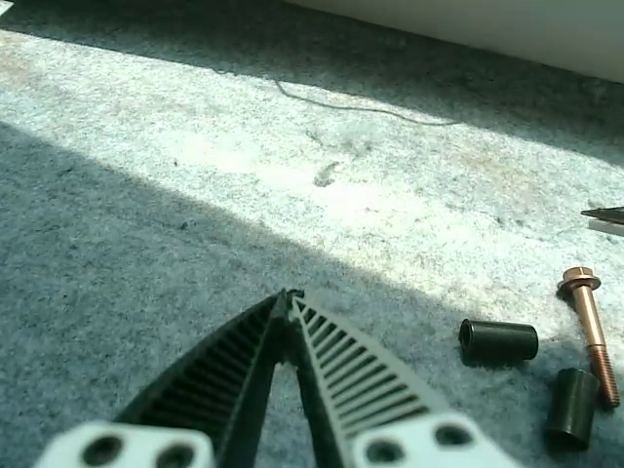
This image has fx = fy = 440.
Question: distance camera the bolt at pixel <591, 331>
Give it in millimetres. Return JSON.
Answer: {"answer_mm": 235}

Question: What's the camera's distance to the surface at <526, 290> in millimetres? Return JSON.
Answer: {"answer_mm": 258}

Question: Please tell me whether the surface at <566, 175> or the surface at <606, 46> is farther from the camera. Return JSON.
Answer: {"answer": "surface at <606, 46>"}

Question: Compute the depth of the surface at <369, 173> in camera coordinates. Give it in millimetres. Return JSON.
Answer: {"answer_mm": 306}

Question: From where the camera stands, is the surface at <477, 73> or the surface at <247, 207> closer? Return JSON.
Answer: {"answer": "surface at <247, 207>"}

